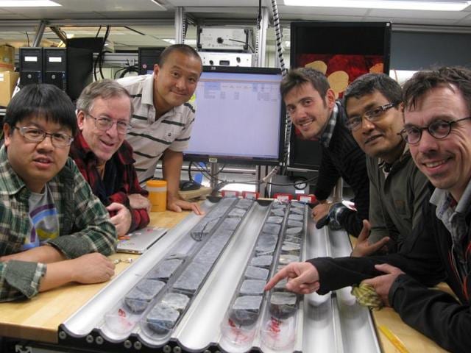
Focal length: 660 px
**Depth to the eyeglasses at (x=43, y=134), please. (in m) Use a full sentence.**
From where the picture was taken, the eyeglasses at (x=43, y=134) is about 1.58 m away.

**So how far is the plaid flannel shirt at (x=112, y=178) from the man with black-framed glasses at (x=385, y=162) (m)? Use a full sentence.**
The actual distance between the plaid flannel shirt at (x=112, y=178) and the man with black-framed glasses at (x=385, y=162) is close to 0.84 m.

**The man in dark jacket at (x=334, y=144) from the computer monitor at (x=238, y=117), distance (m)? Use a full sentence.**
distance from the man in dark jacket at (x=334, y=144) to the computer monitor at (x=238, y=117) is roughly 0.42 m

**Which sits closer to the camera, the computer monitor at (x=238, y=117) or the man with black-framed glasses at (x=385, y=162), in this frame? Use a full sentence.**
Between the computer monitor at (x=238, y=117) and the man with black-framed glasses at (x=385, y=162), the lens is nearest to the man with black-framed glasses.

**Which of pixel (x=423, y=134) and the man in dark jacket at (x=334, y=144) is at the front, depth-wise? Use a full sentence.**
Pixel (x=423, y=134) and the man in dark jacket at (x=334, y=144) differ in depth, and the closer of them is pixel (x=423, y=134).

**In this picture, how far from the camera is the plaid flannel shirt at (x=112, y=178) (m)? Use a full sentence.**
Measured from the camera, the plaid flannel shirt at (x=112, y=178) is 2.07 m away.

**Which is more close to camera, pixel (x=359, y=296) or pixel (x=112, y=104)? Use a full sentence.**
Of the two, pixel (x=359, y=296) and pixel (x=112, y=104), the one nearest the camera is pixel (x=359, y=296).

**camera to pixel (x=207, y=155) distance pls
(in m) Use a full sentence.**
From the lens, pixel (x=207, y=155) is about 2.49 m away.

